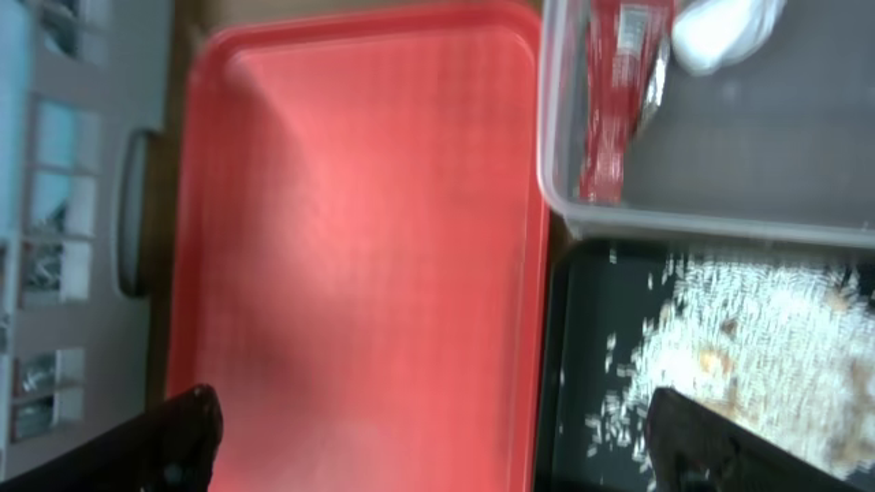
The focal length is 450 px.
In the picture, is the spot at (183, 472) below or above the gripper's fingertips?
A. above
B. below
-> B.
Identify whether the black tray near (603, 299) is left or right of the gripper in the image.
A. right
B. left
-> A.
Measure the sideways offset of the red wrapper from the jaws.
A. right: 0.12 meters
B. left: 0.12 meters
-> A.
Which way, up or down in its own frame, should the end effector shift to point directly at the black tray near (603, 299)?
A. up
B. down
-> B.
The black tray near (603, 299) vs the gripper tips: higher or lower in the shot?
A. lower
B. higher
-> B.
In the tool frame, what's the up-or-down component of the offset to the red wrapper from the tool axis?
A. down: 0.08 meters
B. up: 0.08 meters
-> B.
